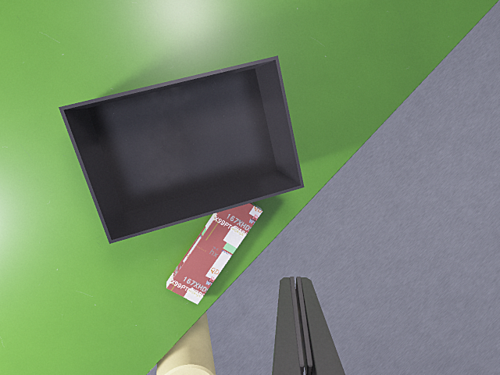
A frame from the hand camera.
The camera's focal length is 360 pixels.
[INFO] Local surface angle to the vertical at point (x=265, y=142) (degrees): 90
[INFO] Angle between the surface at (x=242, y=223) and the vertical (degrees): 90
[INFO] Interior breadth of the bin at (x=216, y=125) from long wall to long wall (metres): 0.14
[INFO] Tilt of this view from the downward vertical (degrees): 18
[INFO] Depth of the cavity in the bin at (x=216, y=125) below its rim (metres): 0.10
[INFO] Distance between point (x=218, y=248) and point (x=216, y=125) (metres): 0.16
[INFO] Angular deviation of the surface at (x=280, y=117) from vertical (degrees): 0
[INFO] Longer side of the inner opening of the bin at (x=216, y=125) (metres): 0.21
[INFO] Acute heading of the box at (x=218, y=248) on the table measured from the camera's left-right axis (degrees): 55
